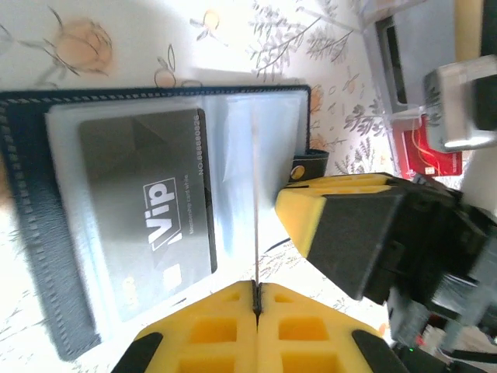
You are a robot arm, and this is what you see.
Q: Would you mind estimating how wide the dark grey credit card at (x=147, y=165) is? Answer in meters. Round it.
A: approximately 0.05 meters
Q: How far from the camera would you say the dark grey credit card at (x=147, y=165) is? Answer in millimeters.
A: approximately 122 millimeters
